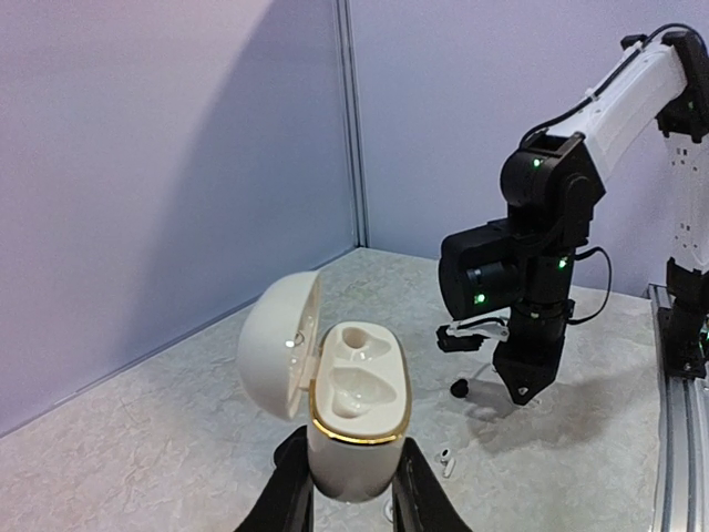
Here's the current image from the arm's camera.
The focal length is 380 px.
The nearer to the camera, of the surface at [591, 423] and the white charging case at [357, 412], is the white charging case at [357, 412].
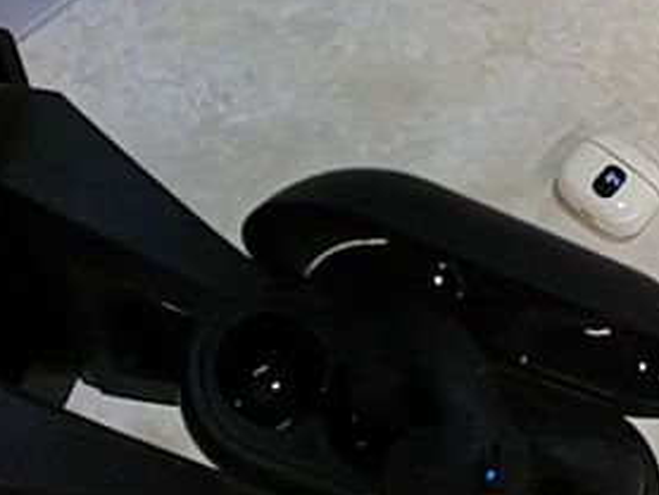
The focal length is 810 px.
The nearer to the camera, of the black charging case at [600, 351] and the white case at [612, 186], is the black charging case.
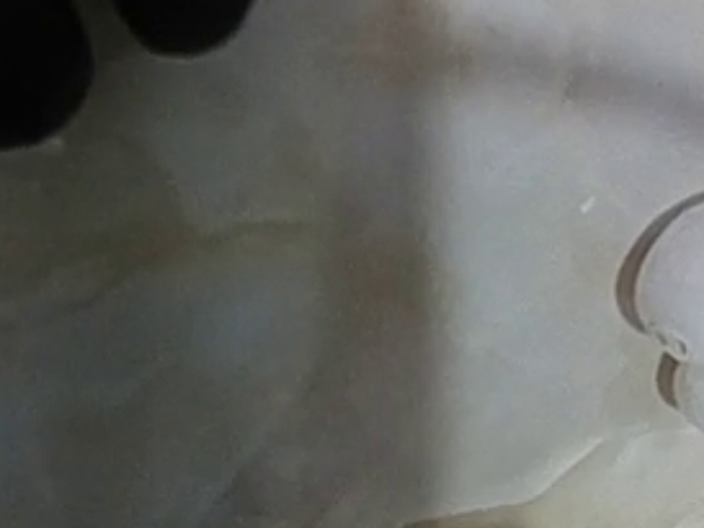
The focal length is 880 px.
The nearer to the camera, of the surface at [692, 485] and the surface at [282, 382], is the surface at [282, 382].
